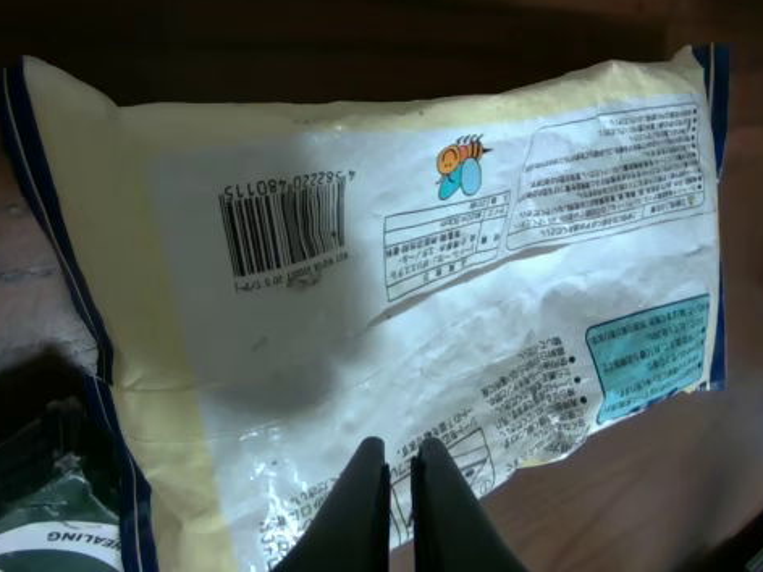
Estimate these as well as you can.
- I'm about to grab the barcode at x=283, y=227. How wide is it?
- That'd be about 0.5 inches.
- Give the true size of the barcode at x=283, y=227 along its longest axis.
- That's around 0.9 inches.
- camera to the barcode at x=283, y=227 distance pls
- About 3.9 inches.
